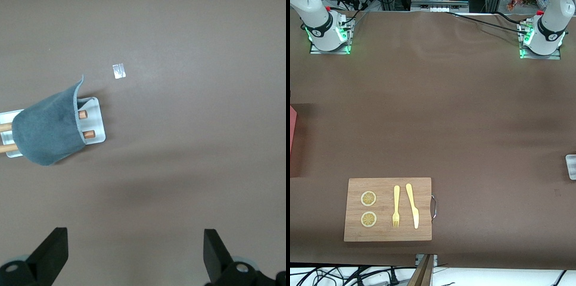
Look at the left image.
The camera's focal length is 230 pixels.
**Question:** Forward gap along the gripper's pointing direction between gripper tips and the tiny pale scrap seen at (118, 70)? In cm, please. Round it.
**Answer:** 38 cm

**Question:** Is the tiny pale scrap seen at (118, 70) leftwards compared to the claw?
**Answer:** yes

